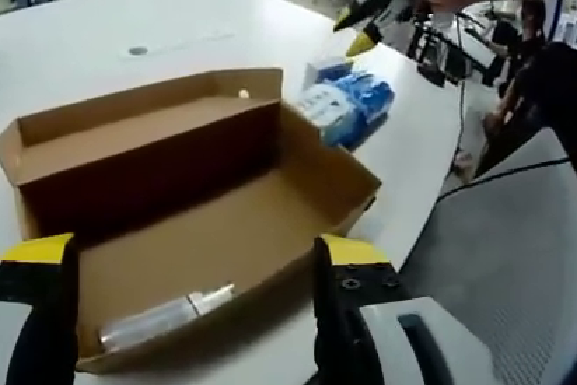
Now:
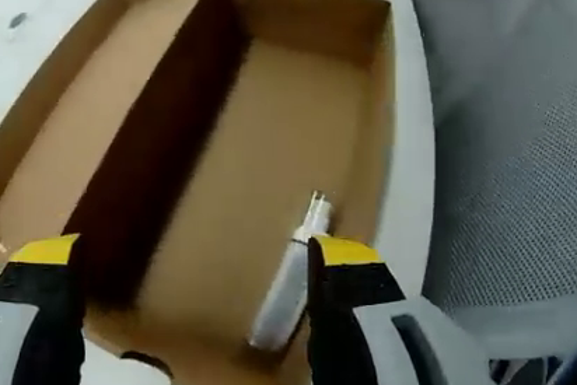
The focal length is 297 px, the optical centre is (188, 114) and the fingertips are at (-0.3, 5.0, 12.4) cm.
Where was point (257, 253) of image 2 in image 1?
[158, 289]
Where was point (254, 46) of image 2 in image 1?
[272, 172]
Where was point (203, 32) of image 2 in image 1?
[238, 138]
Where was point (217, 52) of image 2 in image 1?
[241, 158]
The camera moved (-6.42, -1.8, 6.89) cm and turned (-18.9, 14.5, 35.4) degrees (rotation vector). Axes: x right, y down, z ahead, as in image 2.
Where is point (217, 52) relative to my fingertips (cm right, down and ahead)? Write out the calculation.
Same point in image 1: (241, 158)
Lens distortion: small
Without the rotation = (241, 158) rotated by (18.9, -14.5, -35.4) degrees = (155, 49)
Parallax in x = 155 - 217 = -62 px
Pixels from centre = 155 - 188 = -33 px
Depth = (focal length × move right - pixels from centre × move ahead) / parallax = (297 × (-6.42) - (-33) × 6.89) / (-62) = (-1906.74 - (-227.37)) / (-62) = -1679.37 / (-62) = 27.1 cm
Right of the camera ≈ 2.7 cm
Down from the camera ≈ -5.8 cm
From the fingertips = (right, down, depth) - fingertips = (2.7, -5.8, 27.1) - (-0.3, 5.0, 12.4) = (3.0, -10.8, 14.7) cm
Between the fingers? no
